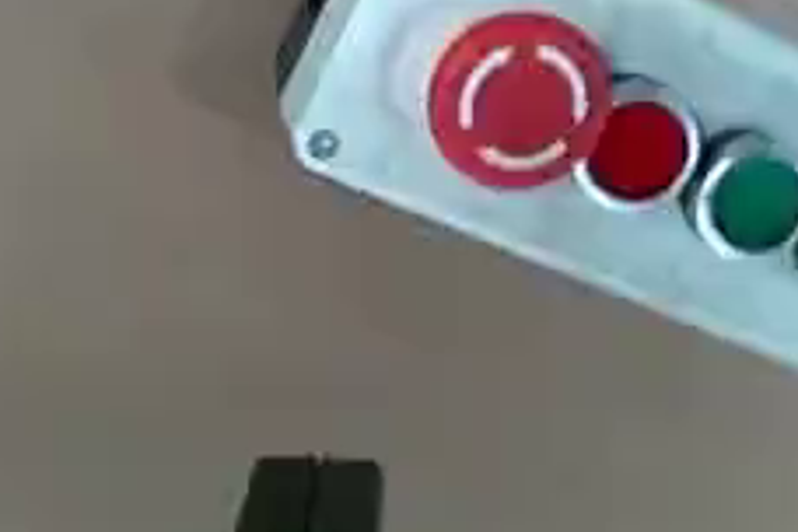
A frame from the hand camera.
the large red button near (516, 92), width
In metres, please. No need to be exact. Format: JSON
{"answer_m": 0.04}

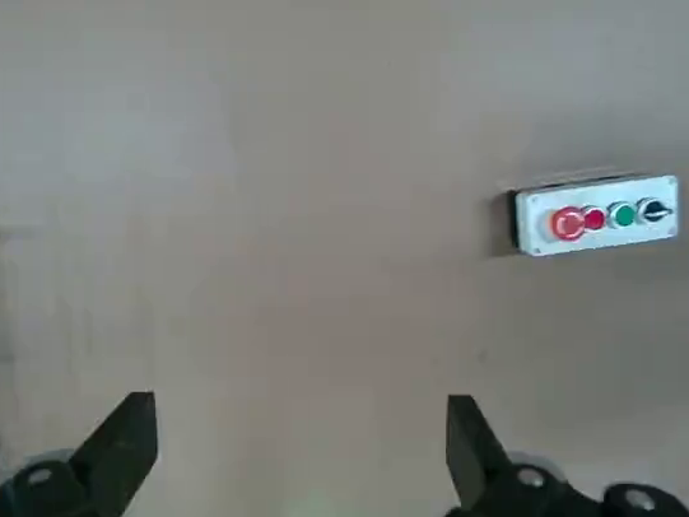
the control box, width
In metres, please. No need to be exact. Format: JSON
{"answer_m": 0.07}

